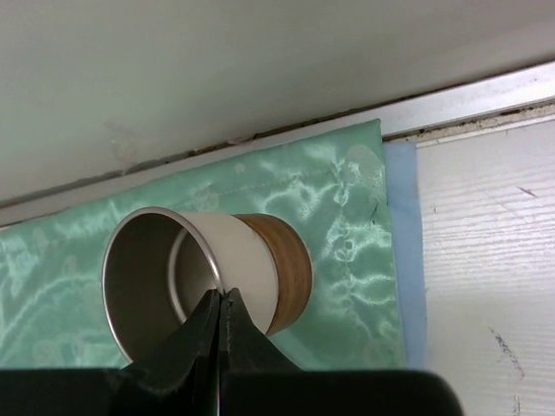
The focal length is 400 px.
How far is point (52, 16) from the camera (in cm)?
18.4
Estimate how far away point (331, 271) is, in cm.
25.0
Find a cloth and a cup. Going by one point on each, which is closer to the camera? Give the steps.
Cloth: at (24, 307), depth ~ 40.6 cm
Cup: at (166, 256), depth ~ 20.0 cm
Comparison: 20.0 < 40.6
Answer: cup
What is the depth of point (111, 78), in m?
0.235
